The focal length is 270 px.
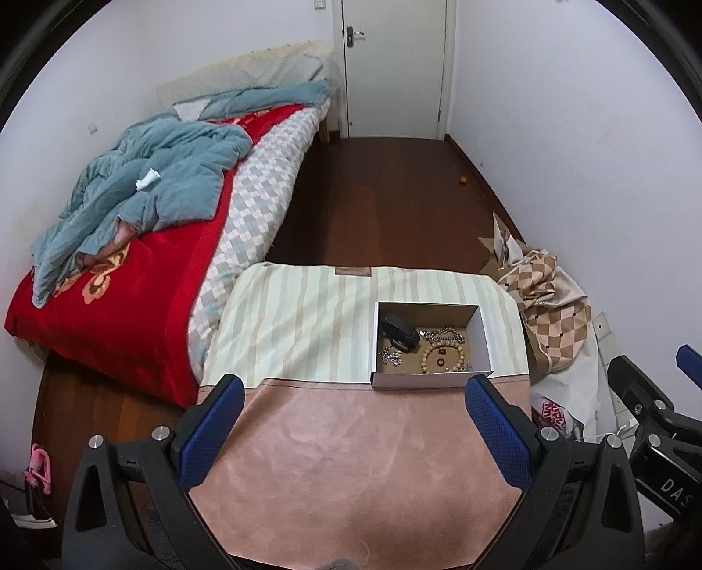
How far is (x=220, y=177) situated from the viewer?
679 millimetres

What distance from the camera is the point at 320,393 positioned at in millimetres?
405

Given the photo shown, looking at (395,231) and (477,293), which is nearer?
(477,293)

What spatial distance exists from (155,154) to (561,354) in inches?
61.26

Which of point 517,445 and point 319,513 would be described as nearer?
point 517,445

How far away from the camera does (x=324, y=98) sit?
1416 mm

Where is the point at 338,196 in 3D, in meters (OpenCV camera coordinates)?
(-0.086, -0.584, 1.477)

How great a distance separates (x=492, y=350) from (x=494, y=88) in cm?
157.7

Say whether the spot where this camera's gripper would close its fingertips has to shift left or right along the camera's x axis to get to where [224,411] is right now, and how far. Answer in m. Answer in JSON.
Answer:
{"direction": "left", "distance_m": 0.050}

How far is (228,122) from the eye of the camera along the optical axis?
125.7 cm

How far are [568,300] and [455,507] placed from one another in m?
0.723

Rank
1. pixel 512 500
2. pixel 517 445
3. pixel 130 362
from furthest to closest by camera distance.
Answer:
pixel 130 362 > pixel 512 500 > pixel 517 445

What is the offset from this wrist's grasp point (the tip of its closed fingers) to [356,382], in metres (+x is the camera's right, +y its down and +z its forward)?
(0.005, 0.101, 0.285)

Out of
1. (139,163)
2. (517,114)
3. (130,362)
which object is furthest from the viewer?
(517,114)

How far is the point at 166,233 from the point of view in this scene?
1.932ft

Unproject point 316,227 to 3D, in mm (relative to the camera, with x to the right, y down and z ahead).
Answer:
(-182, -356, 1318)

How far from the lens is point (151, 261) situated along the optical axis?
0.521m

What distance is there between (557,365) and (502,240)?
0.507 m

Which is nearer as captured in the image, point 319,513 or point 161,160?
point 319,513

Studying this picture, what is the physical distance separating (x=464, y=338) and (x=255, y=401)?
368 mm

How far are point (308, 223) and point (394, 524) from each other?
1.306m

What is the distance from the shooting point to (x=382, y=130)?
2003 mm

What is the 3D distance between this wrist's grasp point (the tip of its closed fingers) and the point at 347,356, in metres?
0.319

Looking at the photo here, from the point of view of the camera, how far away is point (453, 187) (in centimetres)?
154.2

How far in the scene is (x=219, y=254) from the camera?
56.0 centimetres

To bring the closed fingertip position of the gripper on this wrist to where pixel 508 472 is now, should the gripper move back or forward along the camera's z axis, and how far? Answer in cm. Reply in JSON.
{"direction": "back", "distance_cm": 6.4}

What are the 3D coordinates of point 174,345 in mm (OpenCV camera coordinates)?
(-339, 91, 424)
